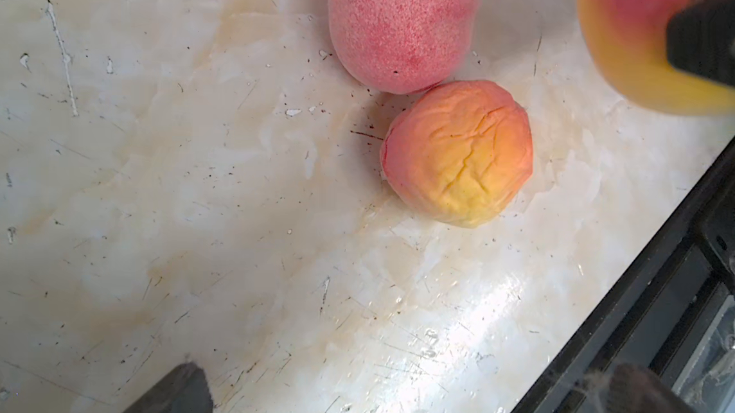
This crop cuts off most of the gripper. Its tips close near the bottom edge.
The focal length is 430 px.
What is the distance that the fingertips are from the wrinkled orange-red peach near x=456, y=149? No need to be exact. 11 cm, roughly.
